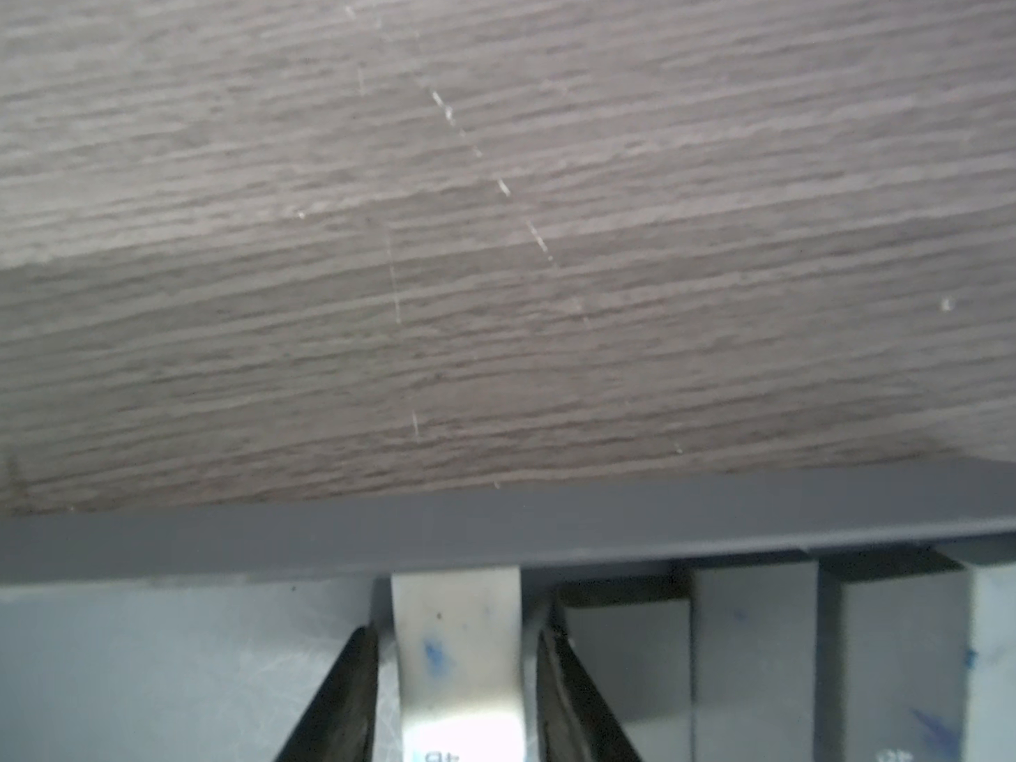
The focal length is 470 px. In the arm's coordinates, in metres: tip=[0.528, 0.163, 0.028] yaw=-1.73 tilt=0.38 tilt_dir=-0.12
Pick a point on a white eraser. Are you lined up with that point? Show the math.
White eraser: pixel (458, 655)
Spot straight below the gripper: (470, 649)
Gap right in the picture ≈ -0.001 m
Gap up in the picture ≈ 0.008 m
Picture right, in the arm's axes = (cos(yaw), sin(yaw)) = (cos(-1.73), sin(-1.73)) = (-0.159, -0.987)
Picture up, in the arm's axes = (-sin(yaw), cos(yaw)) = (0.987, -0.159)
Move = gap right × picture right + gap up × picture up = -0.001 × (-0.159, -0.987) + 0.008 × (0.987, -0.159) = (0.008, 0.000) m
Target = tip + move = (0.528, 0.163) + (0.008, 0.000) = (0.536, 0.163) m
Length of the move = √(0.008² + 0.000²) = 0.008 m
Lined up (within 0.02 m)? 0.008 < 0.02, so yes
